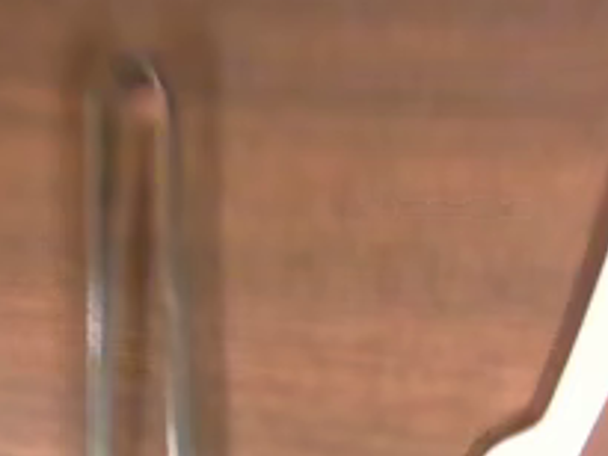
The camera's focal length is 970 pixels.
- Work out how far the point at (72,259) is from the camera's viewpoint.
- 0.279 m
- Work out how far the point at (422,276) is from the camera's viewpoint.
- 0.273 m
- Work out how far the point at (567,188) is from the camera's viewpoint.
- 0.272 m
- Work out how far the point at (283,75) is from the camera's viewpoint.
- 0.277 m
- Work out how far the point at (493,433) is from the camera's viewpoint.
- 0.270 m
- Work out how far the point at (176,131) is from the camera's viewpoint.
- 0.279 m
